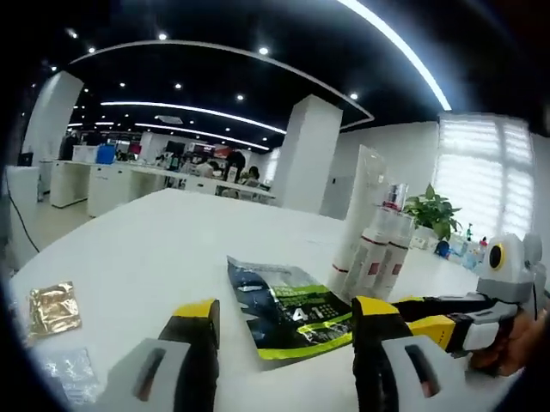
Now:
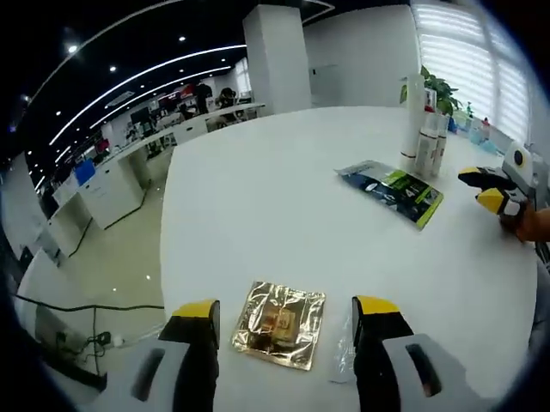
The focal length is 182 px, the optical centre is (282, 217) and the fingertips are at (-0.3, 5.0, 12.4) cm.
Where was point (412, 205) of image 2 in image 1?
[289, 333]
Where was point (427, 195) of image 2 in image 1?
[334, 325]
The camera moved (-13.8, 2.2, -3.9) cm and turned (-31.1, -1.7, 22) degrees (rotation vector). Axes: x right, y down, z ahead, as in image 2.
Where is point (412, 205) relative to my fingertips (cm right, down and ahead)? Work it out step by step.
Match in image 1: (289, 333)
Lens distortion: too large to triangulate
Depth ~ 18.5 cm
Right of the camera ~ 16.2 cm
Down from the camera ~ -1.5 cm
From the fingertips = (right, down, depth) - fingertips = (16.2, -1.5, 18.5) - (-0.3, 5.0, 12.4) = (16.5, -6.5, 6.1) cm
Between the fingers? no
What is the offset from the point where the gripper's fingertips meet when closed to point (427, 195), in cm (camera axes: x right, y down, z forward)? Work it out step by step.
Match in image 1: (334, 325)
Lens distortion: too large to triangulate
Depth ~ 19.7 cm
Right of the camera ~ 20.5 cm
Down from the camera ~ -3.2 cm
From the fingertips = (right, down, depth) - fingertips = (20.5, -3.2, 19.7) - (-0.3, 5.0, 12.4) = (20.8, -8.2, 7.3) cm
Between the fingers? no
